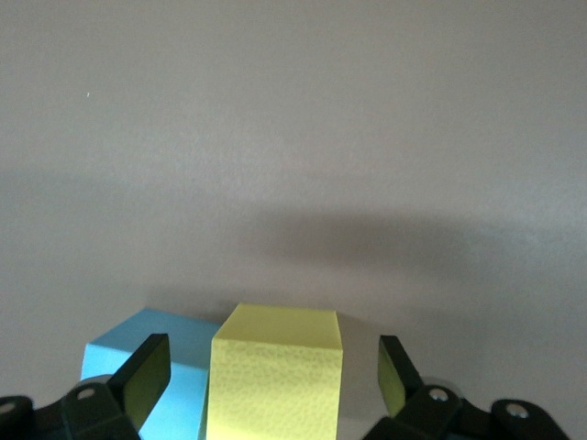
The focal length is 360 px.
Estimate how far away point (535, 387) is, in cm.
21.7
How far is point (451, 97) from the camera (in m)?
0.210
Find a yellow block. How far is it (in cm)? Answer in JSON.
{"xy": [276, 364], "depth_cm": 15.9}
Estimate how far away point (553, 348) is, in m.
0.215
